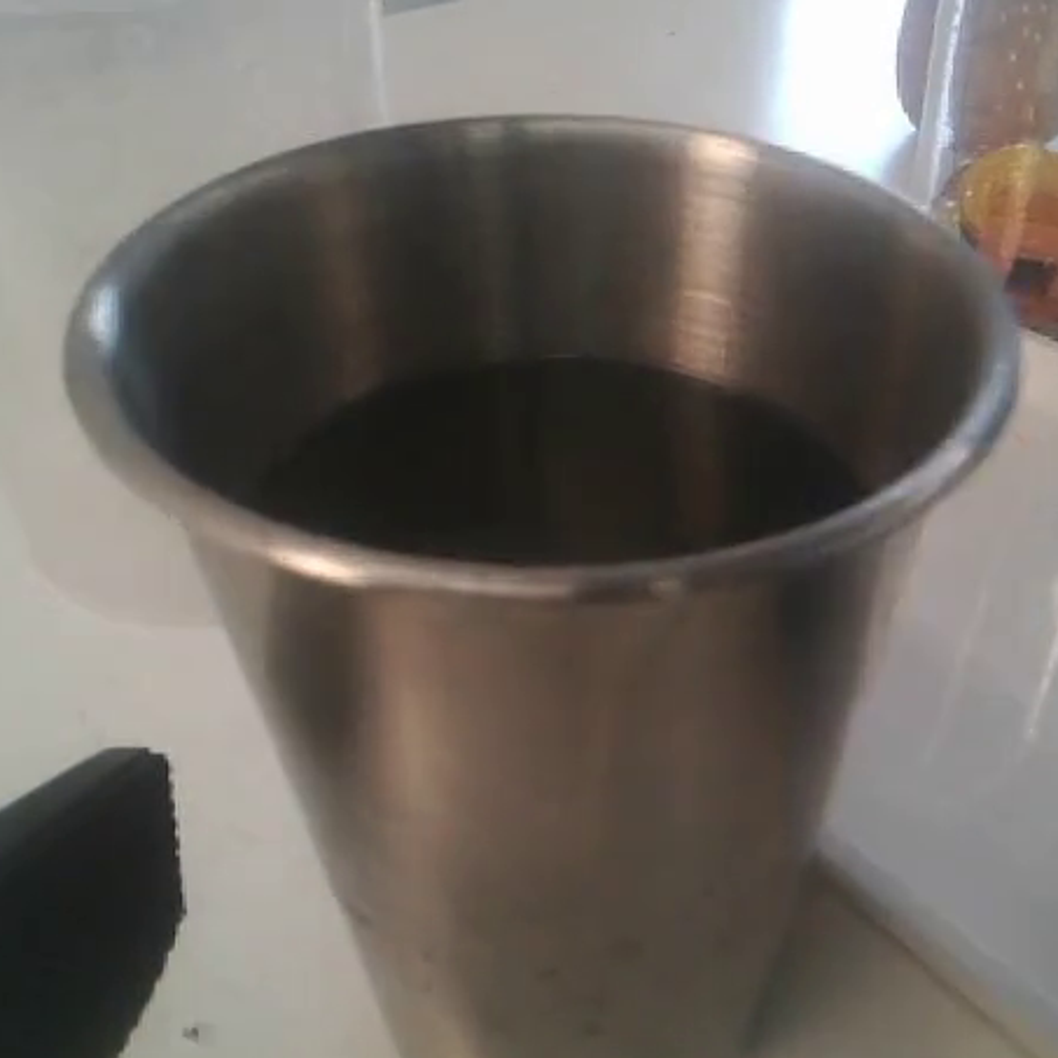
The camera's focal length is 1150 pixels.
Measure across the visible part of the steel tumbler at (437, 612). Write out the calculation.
Actual size: about 9.6 cm
Endpoints: (328, 877), (641, 122)
Size in the image = sqrt((641 - 328)^2 + (877 - 122)^2) = 817 px
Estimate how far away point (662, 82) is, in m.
0.523
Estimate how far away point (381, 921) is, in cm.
12.4
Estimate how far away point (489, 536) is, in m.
0.163
